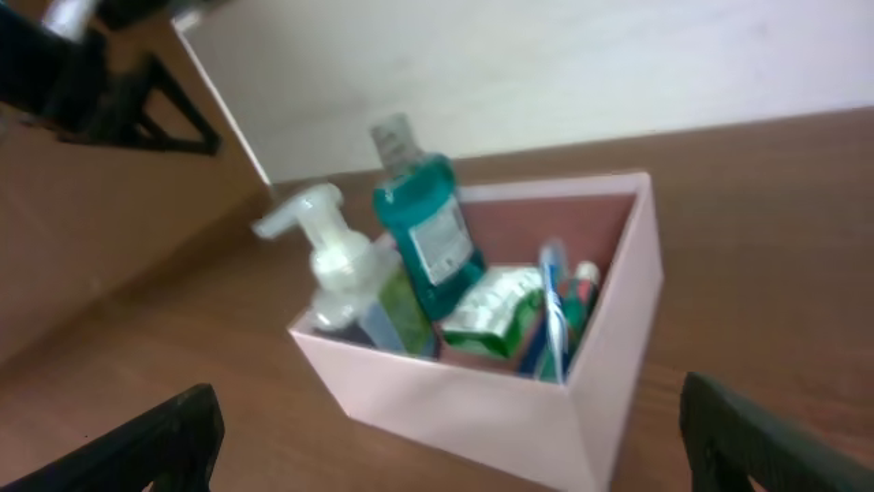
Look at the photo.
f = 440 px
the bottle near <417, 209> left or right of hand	Left
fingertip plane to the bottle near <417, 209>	258mm
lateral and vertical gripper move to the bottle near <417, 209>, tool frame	14mm to the left / 49mm down
